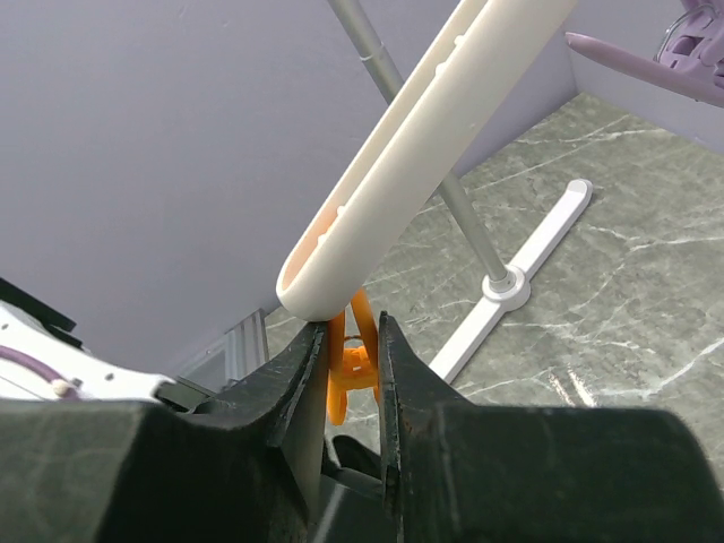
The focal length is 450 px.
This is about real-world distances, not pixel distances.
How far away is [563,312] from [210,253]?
57.1 centimetres

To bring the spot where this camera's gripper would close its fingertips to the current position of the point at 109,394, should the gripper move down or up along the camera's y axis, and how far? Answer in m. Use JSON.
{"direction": "down", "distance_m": 0.059}

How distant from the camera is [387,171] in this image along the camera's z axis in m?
0.113

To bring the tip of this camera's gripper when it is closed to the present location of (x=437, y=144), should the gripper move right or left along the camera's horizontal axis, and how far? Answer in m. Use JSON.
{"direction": "right", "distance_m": 0.022}

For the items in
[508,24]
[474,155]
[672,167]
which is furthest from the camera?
[474,155]

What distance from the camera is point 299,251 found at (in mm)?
132

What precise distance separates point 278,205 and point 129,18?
32.5cm

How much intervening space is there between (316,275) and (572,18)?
0.748m

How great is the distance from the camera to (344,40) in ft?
2.072

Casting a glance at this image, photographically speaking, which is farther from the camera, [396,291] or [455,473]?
[396,291]

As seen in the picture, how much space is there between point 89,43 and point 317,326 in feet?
2.042

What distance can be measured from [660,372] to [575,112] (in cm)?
46.9

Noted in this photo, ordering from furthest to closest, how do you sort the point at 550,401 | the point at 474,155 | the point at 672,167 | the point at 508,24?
the point at 474,155 > the point at 672,167 > the point at 550,401 > the point at 508,24

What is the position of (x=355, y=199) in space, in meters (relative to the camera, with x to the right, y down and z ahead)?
(-0.004, -0.018, 0.116)

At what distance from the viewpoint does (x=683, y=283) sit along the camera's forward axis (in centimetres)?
47.9

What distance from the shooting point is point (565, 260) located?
0.578 metres

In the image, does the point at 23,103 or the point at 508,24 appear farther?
the point at 23,103

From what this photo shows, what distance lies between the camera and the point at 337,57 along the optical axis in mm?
643

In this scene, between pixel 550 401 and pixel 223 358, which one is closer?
pixel 550 401

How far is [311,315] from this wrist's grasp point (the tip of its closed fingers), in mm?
24

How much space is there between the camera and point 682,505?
29 mm

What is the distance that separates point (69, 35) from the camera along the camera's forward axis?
545 mm

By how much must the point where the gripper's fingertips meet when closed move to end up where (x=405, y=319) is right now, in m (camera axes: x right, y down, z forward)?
(0.058, 0.057, 0.516)

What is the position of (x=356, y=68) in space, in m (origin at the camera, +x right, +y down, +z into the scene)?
(-0.020, -0.299, 0.659)

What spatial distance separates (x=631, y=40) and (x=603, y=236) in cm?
26.8

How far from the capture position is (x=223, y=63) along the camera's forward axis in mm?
608

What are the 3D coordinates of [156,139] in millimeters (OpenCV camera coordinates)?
(-310, -188, 641)
